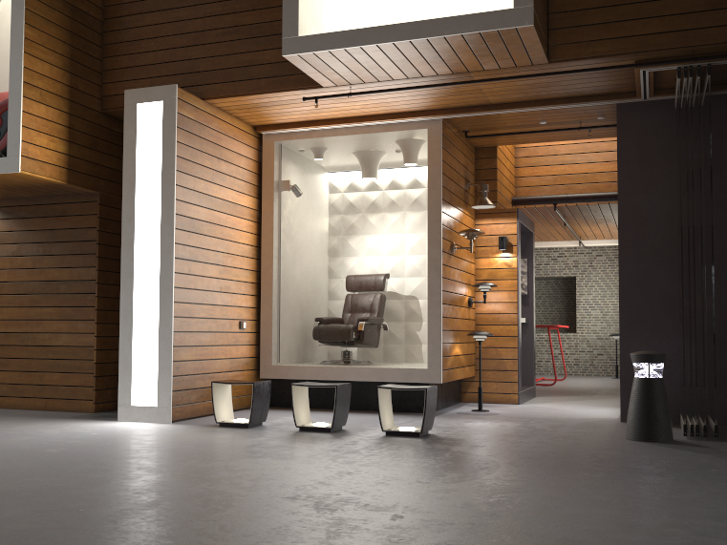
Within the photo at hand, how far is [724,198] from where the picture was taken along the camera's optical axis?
7922 millimetres

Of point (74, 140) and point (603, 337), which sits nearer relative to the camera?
point (74, 140)

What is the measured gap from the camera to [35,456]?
5.38 m

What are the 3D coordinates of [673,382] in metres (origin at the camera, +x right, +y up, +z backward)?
(2.86, -1.02, -7.95)

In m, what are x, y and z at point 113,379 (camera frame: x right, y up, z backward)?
(-2.59, -1.11, -8.61)

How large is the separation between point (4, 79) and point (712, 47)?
6.98 meters

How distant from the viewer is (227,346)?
28.0 ft

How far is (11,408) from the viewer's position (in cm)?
864

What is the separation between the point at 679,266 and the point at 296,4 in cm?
392

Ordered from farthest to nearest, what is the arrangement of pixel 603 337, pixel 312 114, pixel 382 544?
pixel 603 337 > pixel 312 114 > pixel 382 544

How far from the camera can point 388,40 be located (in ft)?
21.6

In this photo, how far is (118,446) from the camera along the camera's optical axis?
594 cm

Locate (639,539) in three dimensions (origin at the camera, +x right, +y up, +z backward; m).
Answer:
(1.10, -1.07, -3.41)

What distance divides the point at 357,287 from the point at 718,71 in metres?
4.61

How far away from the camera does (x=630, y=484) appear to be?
184 inches

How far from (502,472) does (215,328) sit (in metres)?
4.05

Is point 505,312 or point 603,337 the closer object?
point 505,312

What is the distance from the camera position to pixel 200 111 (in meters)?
8.10

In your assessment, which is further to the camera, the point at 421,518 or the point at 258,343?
the point at 258,343

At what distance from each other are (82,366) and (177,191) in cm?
216

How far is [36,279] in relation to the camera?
8646 millimetres

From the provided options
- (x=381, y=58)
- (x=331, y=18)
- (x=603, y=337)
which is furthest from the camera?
(x=603, y=337)

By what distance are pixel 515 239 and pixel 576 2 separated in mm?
3525
